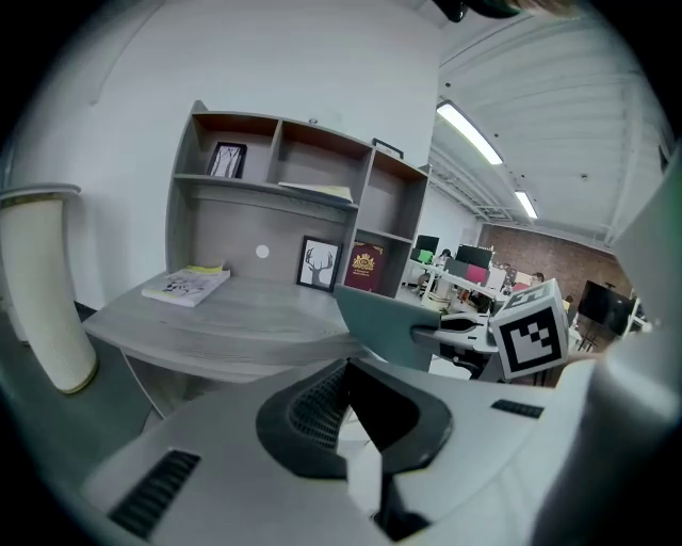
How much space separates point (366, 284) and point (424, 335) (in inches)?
19.91

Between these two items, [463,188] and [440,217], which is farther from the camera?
[440,217]

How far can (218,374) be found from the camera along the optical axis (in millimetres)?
199

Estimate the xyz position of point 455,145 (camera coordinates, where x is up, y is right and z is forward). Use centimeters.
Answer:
(209.1, 177.4, 181.4)

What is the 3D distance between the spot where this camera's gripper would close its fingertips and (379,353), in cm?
24.5

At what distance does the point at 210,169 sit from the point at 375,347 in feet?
2.454

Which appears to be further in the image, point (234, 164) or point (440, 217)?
point (440, 217)

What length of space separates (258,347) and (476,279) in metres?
2.634

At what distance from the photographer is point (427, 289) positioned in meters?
2.801

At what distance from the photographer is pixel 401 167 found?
0.529 meters

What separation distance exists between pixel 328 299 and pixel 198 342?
417 mm

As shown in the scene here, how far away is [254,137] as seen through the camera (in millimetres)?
430

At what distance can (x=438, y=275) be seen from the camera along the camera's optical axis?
2.752 metres

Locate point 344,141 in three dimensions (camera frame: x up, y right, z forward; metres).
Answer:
(0.447, 0.004, 0.437)

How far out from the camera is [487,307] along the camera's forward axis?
7.156 ft

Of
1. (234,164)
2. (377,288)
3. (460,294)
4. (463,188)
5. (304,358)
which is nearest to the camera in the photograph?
(304,358)

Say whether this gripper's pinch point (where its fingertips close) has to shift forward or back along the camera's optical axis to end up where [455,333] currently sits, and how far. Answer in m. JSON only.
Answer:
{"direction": "forward", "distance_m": 0.059}

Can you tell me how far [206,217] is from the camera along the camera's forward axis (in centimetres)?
47.0

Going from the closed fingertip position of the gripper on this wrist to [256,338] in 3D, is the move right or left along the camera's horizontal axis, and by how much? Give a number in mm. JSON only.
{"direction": "left", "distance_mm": 190}

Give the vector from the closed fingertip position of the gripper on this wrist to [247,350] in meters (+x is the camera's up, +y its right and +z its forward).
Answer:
(-0.085, -0.190, 0.154)

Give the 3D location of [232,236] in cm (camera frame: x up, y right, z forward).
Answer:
(15.4, -41.5, 52.6)

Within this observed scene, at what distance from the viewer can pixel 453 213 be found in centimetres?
368.9

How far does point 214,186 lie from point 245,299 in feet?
1.380

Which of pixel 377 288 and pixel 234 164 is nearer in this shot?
pixel 234 164

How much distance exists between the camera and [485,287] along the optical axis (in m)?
1.803

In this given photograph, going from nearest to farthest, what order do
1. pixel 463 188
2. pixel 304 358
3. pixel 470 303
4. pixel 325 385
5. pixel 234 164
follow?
1. pixel 325 385
2. pixel 304 358
3. pixel 234 164
4. pixel 470 303
5. pixel 463 188

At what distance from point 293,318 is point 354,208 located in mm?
395
